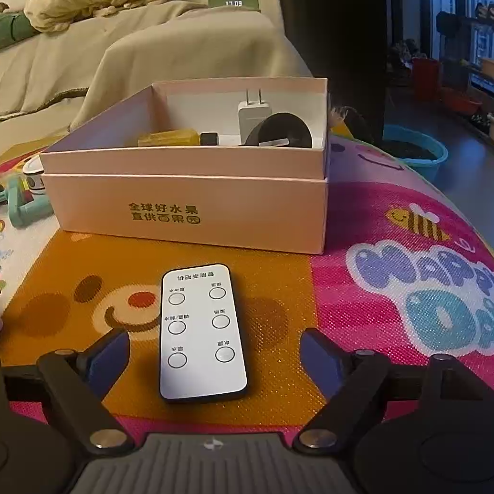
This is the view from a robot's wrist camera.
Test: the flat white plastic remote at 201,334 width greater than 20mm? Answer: yes
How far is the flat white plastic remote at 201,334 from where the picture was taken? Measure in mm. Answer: 170
